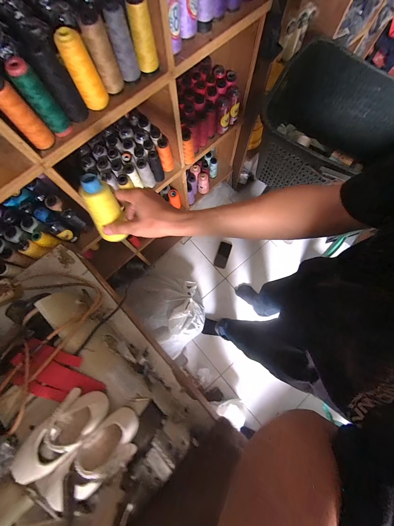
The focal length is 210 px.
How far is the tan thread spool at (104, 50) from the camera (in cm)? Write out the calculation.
Opposite edges: (85, 5), (118, 93)
True size parallel to the image plane ≈ 17.0 cm
Size in the image = √((118 - 85)² + (93 - 5)²) = 94 px
Depth = focal length × true size / size in the image = 210 × 17.0 / 94 = 38.0 cm
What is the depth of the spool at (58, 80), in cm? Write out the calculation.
Opposite edges: (29, 49), (80, 122)
True size parallel to the image plane ≈ 15.6 cm
Size in the image = √((80 - 29)² + (122 - 49)²) = 89 px
Depth = focal length × true size / size in the image = 210 × 15.6 / 89 = 36.8 cm
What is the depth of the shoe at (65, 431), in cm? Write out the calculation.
Opposite edges: (101, 392), (15, 482)
True size parallel to the image plane ≈ 22.7 cm
Size in the image = √((101 - 15)² + (482 - 392)²) = 124 px
Depth = focal length × true size / size in the image = 210 × 22.7 / 124 = 38.4 cm
